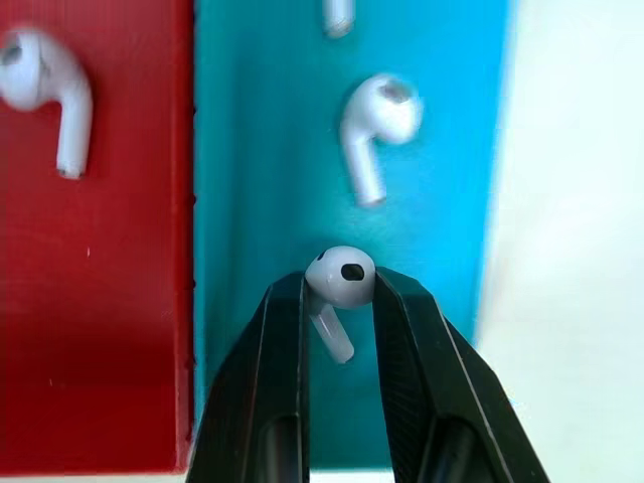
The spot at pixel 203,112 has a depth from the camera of ten centimetres.
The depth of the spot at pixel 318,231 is eleven centimetres.
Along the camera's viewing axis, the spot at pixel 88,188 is eleven centimetres out.
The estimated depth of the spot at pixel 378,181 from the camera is eleven centimetres.
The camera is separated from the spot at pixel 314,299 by ten centimetres.
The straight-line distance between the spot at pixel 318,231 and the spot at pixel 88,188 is six centimetres.
